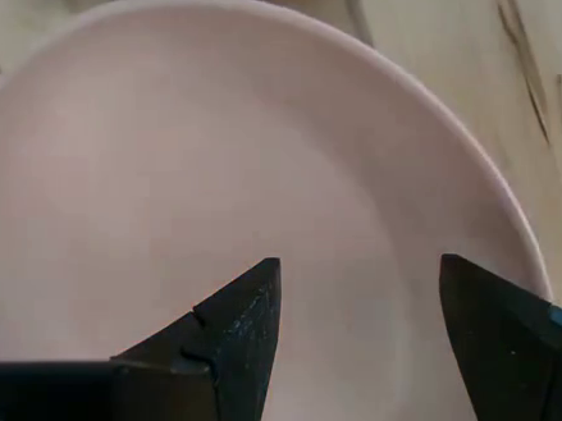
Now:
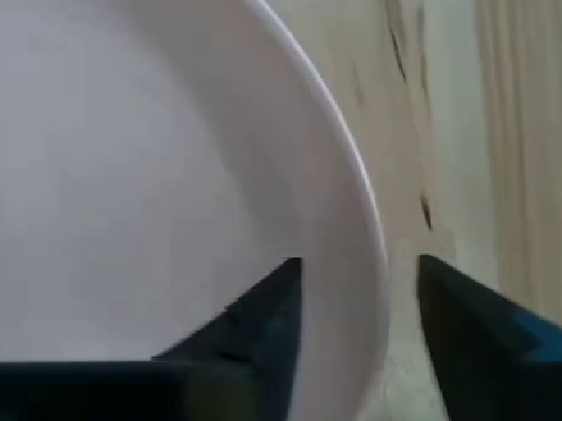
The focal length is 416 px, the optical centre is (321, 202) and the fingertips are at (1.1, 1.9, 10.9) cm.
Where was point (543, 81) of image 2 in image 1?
out of view
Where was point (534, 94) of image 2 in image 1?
out of view
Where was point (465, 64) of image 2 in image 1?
out of view
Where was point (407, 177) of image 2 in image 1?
[556, 226]
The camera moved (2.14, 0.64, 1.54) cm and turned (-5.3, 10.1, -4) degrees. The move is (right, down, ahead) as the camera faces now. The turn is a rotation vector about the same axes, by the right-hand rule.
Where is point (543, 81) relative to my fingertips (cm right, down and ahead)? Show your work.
Same point in image 1: out of view, so can't triangulate
Depth by eye ~ 10.0 cm
Right of the camera = (x - centre x) * depth / focal length = (543 - 321) * 10.0 / 416 = 5.3 cm
Down from the camera = (y - centre y) * depth / focal length = (81 - 202) * 10.0 / 416 = -2.9 cm
Offset = (right, down, depth) - fingertips = (5.3, -2.9, 10.0) - (1.1, 1.9, 10.9) = (4.2, -4.8, -0.9) cm
Would the fingertips close on that exact spot? no
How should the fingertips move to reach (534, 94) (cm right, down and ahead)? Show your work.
Same point in image 1: out of view, so can't triangulate
Depth by eye ~ 10.1 cm
Right of the camera = (x - centre x) * depth / focal length = (534 - 321) * 10.1 / 416 = 5.2 cm
Down from the camera = (y - centre y) * depth / focal length = (94 - 202) * 10.1 / 416 = -2.6 cm
Offset = (right, down, depth) - fingertips = (5.2, -2.6, 10.1) - (1.1, 1.9, 10.9) = (4.1, -4.5, -0.8) cm
Would the fingertips close on that exact spot? no
